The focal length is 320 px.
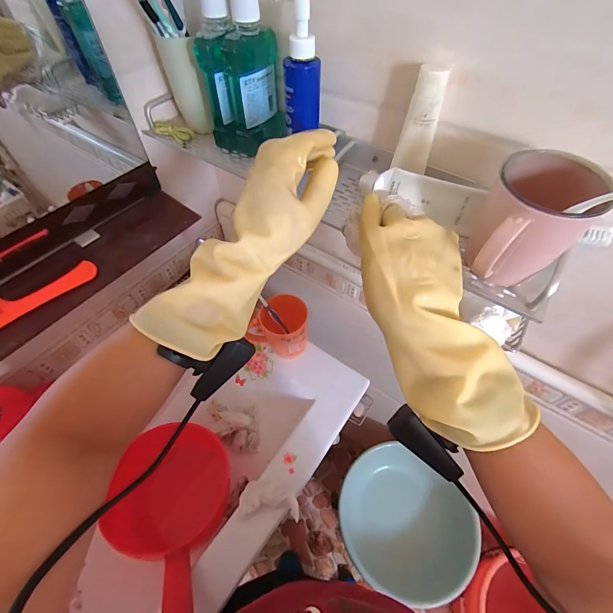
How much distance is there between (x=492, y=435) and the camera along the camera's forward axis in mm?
244

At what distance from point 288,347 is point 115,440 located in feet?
1.106

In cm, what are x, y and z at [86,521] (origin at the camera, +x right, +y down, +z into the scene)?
(-14.4, 14.0, 20.7)

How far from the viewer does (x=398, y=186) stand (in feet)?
1.201

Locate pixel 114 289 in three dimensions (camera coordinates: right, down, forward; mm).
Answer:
(-386, -33, 637)

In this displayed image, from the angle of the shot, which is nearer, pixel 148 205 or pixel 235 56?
pixel 235 56

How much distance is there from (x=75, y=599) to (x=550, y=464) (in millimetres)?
599

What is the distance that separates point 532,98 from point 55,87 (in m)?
0.793

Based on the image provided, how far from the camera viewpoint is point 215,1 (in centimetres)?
35.1

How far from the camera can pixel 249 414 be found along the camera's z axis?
0.618 metres

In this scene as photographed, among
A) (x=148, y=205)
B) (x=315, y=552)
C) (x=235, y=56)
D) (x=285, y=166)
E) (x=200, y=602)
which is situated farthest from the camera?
(x=315, y=552)

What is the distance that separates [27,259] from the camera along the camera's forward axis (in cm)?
44.7

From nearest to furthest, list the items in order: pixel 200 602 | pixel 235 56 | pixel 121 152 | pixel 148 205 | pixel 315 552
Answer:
1. pixel 235 56
2. pixel 200 602
3. pixel 148 205
4. pixel 121 152
5. pixel 315 552

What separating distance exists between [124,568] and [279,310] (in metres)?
0.463

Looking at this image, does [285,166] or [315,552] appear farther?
[315,552]

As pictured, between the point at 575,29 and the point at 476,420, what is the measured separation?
309 millimetres

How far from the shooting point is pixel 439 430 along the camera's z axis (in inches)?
10.73

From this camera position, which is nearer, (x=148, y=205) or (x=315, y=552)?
(x=148, y=205)

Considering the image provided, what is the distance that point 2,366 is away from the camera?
1.621 feet

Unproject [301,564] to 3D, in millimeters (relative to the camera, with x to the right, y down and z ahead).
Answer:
(-17, 890, 1096)

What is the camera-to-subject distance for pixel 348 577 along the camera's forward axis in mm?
1101

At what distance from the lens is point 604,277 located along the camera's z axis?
1.198 feet

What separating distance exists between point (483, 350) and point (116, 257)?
0.490m
